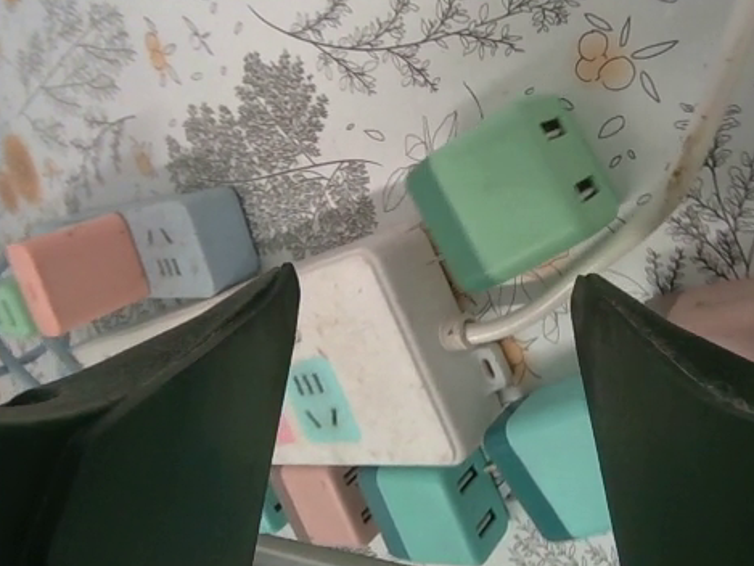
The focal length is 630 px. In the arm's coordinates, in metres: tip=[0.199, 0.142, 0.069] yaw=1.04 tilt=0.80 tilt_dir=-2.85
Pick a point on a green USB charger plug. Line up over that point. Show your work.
Green USB charger plug: at (512, 192)
Where the gripper would land: (493, 250)
Gap right in the image ≈ 0.003 m
Gap up in the image ≈ 0.016 m
Image right, in the arm's axes = (cos(yaw), sin(yaw)) = (cos(1.04), sin(1.04)) = (0.506, 0.862)
Image up, in the arm's axes = (-sin(yaw), cos(yaw)) = (-0.862, 0.506)
Move = gap right × image right + gap up × image up = 0.003 × (0.506, 0.862) + 0.016 × (-0.862, 0.506) = (-0.012, 0.011) m
Target = tip + move = (0.199, 0.142) + (-0.012, 0.011) = (0.187, 0.153) m
Length of the move = √((-0.012)² + 0.011²) = 0.016 m
Already lined up (within 0.02 m)? 0.016 < 0.02, so yes
